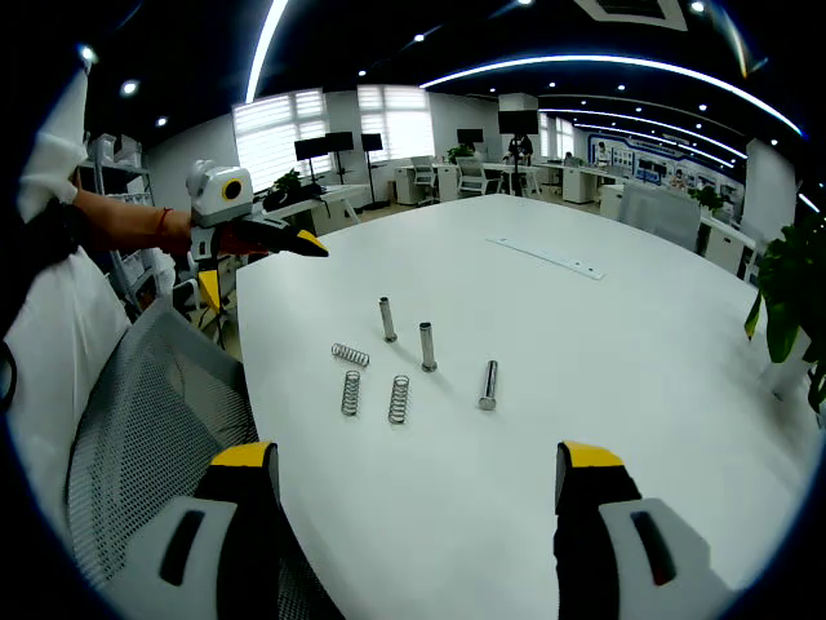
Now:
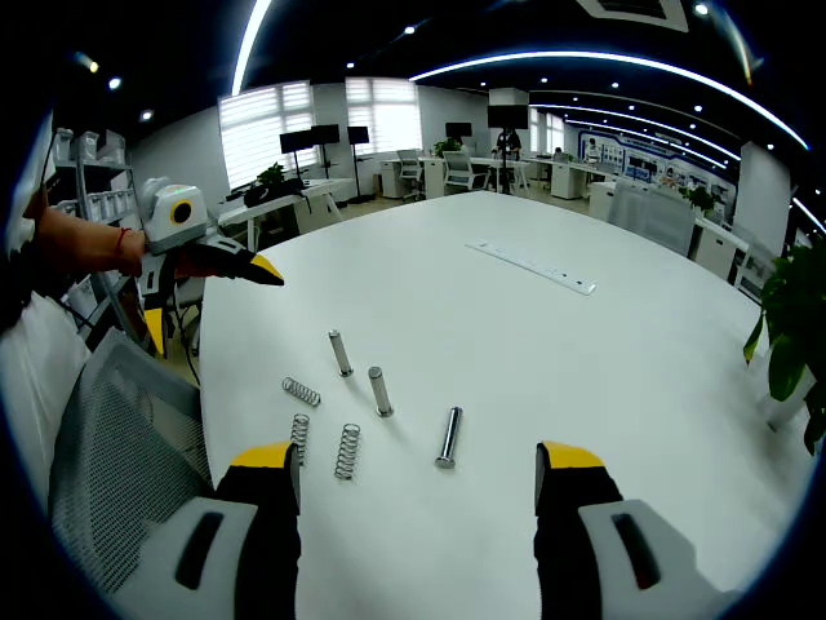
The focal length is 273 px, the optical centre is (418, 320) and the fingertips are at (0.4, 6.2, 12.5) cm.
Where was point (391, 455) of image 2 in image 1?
[437, 402]
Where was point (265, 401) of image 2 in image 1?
[314, 364]
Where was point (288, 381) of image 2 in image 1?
[337, 347]
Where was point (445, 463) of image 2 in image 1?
[487, 403]
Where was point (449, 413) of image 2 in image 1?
[487, 365]
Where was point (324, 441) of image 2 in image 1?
[375, 394]
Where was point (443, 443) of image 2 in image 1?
[483, 389]
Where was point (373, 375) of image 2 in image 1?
[423, 328]
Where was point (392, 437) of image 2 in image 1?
[437, 387]
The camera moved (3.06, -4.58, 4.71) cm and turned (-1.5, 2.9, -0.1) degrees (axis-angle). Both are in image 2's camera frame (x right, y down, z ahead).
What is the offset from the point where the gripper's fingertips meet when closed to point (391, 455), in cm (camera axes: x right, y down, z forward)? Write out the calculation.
In image 1: (437, 402)
Lens distortion: too large to triangulate
Depth: about 22.2 cm
Right of the camera: about -2.4 cm
Down from the camera: about 12.1 cm
Offset = (right, down, depth) - fingertips = (-2.4, 12.1, 22.2) - (0.4, 6.2, 12.5) = (-2.8, 5.9, 9.7) cm
If I closed now, would that point be between the fingertips? no
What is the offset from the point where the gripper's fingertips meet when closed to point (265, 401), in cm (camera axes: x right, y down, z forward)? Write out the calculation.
In image 1: (314, 364)
Lens distortion: too large to triangulate
Depth: about 27.3 cm
Right of the camera: about -17.9 cm
Down from the camera: about 9.5 cm
Offset = (right, down, depth) - fingertips = (-17.9, 9.5, 27.3) - (0.4, 6.2, 12.5) = (-18.3, 3.3, 14.8) cm
If I closed now, would that point be between the fingertips? no
